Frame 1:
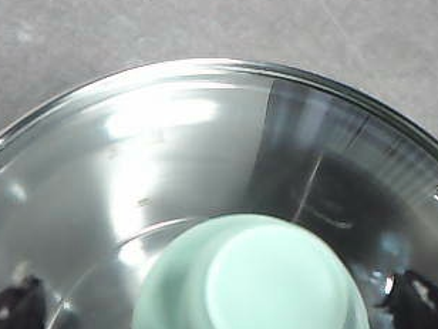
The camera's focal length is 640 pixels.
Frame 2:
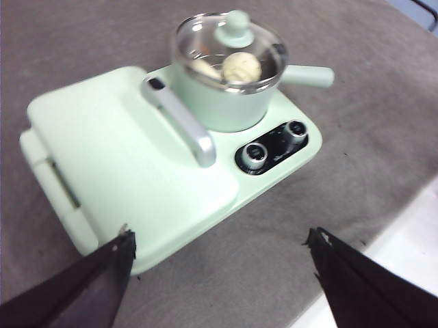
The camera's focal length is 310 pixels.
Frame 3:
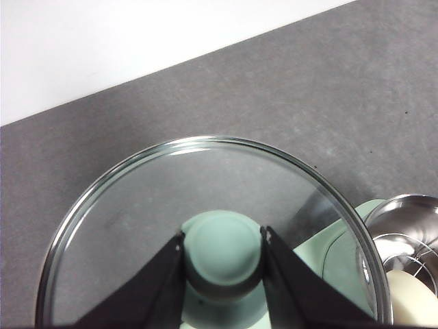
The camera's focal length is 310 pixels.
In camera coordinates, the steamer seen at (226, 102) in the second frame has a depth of 396 millimeters.
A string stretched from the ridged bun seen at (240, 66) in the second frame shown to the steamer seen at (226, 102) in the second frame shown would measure 59 millimeters.
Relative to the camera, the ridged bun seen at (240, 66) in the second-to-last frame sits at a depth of 417 millimeters.
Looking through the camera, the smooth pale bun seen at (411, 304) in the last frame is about 276 millimeters away.
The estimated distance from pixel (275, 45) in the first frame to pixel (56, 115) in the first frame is 222 millimeters.
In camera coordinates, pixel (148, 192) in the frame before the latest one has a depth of 347 millimeters.
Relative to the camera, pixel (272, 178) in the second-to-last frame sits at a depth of 420 millimeters.
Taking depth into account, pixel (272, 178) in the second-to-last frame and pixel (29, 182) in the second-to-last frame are 329 millimeters apart.
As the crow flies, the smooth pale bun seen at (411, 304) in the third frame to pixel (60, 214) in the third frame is 403 millimeters.
